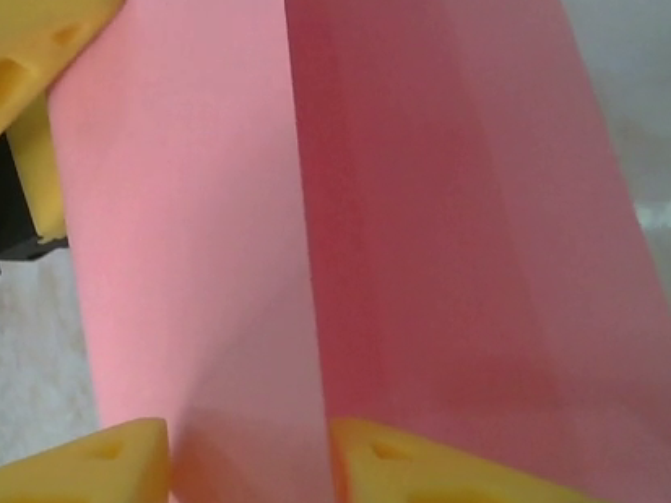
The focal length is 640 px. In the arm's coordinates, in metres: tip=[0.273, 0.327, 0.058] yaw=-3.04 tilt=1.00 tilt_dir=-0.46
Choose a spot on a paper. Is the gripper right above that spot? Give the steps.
Paper: at (408, 167)
Spot straight below the gripper: (250, 447)
Gap right in the picture ~ -0.003 m
Gap up in the picture ~ 0.042 m
Picture right, in the arm's axes = (cos(yaw), sin(yaw)) = (cos(-3.04), sin(-3.04)) = (-0.995, -0.101)
Picture up, in the arm's axes = (-sin(yaw), cos(yaw)) = (0.101, -0.995)
Move = gap right * picture right + gap up * picture up = -0.003 * (-0.995, -0.101) + 0.042 * (0.101, -0.995) = (0.007, -0.041) m
Goal = tip + move = (0.273, 0.327) + (0.007, -0.041) = (0.280, 0.286) m
Length of the move = sqrt(0.007**2 + (-0.041)**2) = 0.042 m
Lined up (within 0.02 m)? 0.042 >= 0.02, so no
